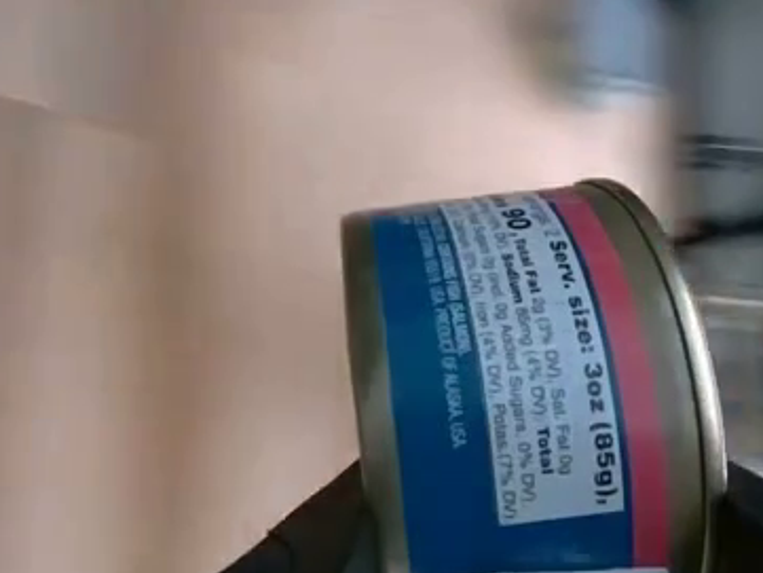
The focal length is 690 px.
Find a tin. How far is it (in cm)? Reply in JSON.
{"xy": [523, 436], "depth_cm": 8.0}
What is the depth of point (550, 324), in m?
0.084
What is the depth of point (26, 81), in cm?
21.0
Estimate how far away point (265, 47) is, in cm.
27.1
